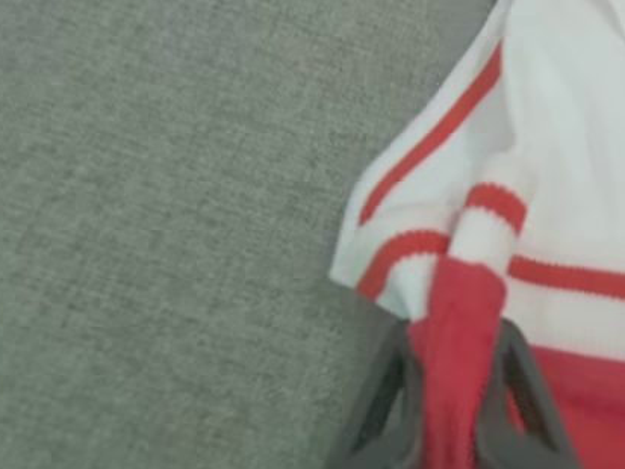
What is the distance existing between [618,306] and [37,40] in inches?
4.55

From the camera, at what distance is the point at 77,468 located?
10.5cm

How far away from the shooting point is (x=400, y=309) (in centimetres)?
10.9

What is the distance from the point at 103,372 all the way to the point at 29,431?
1.3cm

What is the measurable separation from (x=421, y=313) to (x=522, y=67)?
0.231 ft

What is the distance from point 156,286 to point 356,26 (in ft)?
0.24

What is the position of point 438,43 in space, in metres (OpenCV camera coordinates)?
(0.028, -0.041, 0.162)

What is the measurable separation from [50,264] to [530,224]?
3.09 inches

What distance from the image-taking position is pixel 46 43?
148mm

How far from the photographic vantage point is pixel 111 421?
0.359 ft

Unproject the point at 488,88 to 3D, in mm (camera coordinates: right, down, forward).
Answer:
(36, -30, 150)

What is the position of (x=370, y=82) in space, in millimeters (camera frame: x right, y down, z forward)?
(12, -30, 152)

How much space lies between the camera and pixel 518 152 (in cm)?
13.4

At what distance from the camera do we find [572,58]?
154mm

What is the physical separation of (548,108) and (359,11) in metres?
0.05

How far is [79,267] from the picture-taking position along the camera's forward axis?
12.2 centimetres

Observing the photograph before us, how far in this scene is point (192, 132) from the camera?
140 millimetres

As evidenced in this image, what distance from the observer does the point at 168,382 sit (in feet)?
0.37
